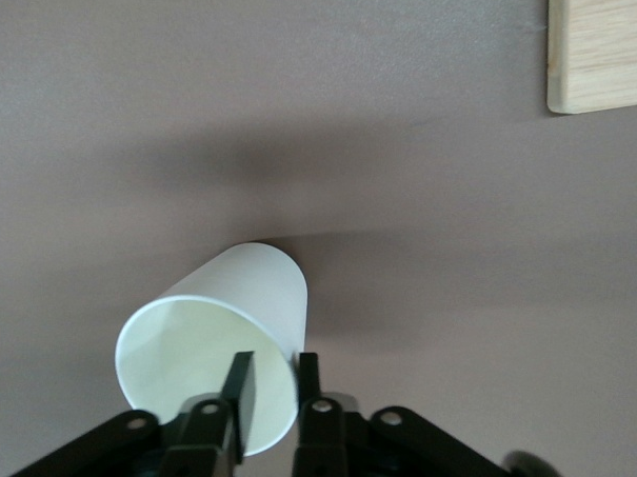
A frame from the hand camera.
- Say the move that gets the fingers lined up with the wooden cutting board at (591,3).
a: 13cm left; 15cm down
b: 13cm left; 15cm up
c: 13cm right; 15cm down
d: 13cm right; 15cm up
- d
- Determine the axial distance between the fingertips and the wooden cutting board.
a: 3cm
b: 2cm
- b
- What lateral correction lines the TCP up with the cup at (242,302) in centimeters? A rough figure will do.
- 1cm left.
